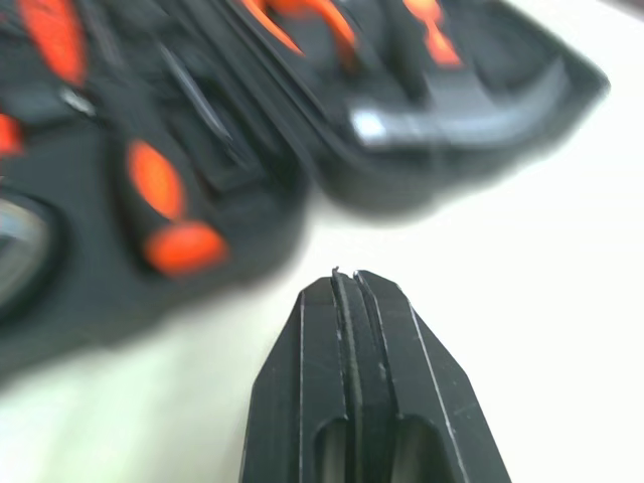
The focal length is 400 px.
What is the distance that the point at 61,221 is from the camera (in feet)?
0.411

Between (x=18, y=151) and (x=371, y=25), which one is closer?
(x=18, y=151)

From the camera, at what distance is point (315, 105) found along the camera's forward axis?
17.1 centimetres

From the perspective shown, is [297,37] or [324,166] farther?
[297,37]

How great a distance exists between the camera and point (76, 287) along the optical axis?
11.3 cm

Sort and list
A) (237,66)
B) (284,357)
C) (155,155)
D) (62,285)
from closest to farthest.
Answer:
(284,357) < (62,285) < (155,155) < (237,66)

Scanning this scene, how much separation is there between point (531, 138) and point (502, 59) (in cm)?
5.8

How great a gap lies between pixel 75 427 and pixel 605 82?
249 millimetres

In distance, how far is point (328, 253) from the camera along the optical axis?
0.503ft

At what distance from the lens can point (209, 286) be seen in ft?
0.403

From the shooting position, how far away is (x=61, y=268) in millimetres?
116

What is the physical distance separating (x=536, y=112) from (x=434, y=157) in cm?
6.0

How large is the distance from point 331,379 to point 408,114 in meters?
0.135

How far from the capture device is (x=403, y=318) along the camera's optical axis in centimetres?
7.1

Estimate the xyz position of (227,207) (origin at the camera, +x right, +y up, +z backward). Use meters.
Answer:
(-0.034, 0.011, -0.144)

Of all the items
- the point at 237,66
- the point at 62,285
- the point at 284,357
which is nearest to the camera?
the point at 284,357

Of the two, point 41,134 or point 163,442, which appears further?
point 41,134

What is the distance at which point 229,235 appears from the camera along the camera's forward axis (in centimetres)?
13.1

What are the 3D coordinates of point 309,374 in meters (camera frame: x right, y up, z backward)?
(-0.002, -0.021, -0.060)

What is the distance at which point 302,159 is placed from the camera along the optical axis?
14.4cm

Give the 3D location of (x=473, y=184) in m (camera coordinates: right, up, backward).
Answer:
(0.070, 0.024, -0.180)

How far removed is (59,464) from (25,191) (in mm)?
85

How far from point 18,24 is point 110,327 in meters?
0.163
